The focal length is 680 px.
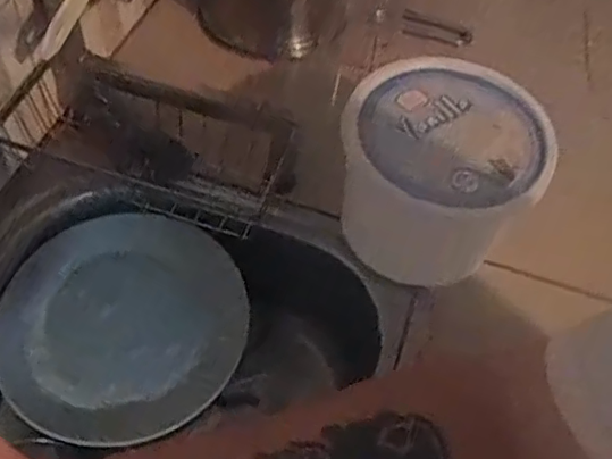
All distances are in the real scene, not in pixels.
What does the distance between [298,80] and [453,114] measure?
260 mm

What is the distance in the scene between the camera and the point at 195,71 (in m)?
0.81

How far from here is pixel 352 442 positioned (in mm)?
325

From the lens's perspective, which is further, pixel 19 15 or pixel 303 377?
pixel 303 377

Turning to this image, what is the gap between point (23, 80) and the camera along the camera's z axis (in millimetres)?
610

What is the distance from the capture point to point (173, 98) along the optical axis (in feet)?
2.02

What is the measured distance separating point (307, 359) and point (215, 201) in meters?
0.19

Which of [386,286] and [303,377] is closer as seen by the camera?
[386,286]

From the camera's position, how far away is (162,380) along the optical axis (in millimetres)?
590

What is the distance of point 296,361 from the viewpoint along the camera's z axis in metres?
0.71

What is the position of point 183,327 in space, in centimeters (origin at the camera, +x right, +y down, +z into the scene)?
(-11.4, 9.1, 62.4)

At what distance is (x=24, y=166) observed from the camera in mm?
625

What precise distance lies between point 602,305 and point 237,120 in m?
0.36

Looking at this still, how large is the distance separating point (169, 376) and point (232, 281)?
0.372ft

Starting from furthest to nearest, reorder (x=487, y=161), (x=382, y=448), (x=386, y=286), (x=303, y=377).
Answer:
(x=303, y=377) → (x=386, y=286) → (x=487, y=161) → (x=382, y=448)

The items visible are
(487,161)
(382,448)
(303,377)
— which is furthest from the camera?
(303,377)

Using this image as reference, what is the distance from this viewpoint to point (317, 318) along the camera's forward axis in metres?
0.69

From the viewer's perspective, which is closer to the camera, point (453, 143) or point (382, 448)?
point (382, 448)

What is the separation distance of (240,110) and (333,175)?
0.764 feet

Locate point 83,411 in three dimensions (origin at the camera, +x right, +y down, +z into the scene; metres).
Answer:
(-0.185, 0.152, 0.553)

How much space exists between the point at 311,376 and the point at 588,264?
360 mm

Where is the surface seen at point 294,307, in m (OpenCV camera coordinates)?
(-0.012, 0.078, 0.688)

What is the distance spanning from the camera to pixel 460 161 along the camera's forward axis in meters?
0.53
